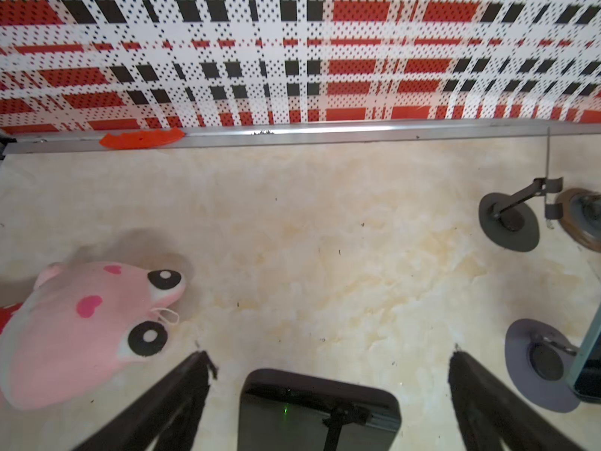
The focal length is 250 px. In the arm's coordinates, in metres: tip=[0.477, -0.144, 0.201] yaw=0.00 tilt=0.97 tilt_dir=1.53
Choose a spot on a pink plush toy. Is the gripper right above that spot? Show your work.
Pink plush toy: pixel (86, 326)
Where the gripper would land: (323, 369)
Error right in the image ≈ -0.175 m
Error up in the image ≈ 0.029 m
Image right, in the arm's axes = (cos(yaw), sin(yaw)) = (cos(0.00), sin(0.00)) = (1.000, 0.000)
Image up, in the arm's axes = (-sin(yaw), cos(yaw)) = (0.000, 1.000)
Move = error right × image right + error up × image up = -0.175 × (1.000, 0.000) + 0.029 × (0.000, 1.000) = (-0.175, 0.029) m
Target = tip + move = (0.477, -0.144) + (-0.175, 0.029) = (0.302, -0.115) m
Length of the move = √((-0.175)² + 0.029²) = 0.177 m
Lined up (within 0.02 m)? 0.177 ≥ 0.02, so no
